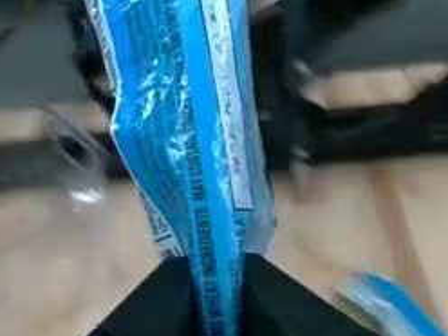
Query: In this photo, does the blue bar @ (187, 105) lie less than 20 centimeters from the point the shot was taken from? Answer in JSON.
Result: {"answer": true}
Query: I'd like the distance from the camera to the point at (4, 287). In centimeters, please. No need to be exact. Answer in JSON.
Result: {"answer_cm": 44}
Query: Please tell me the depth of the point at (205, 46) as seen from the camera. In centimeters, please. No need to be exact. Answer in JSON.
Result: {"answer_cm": 10}
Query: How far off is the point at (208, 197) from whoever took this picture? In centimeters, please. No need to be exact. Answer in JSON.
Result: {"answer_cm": 10}
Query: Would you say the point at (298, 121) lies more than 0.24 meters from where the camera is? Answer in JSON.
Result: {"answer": true}
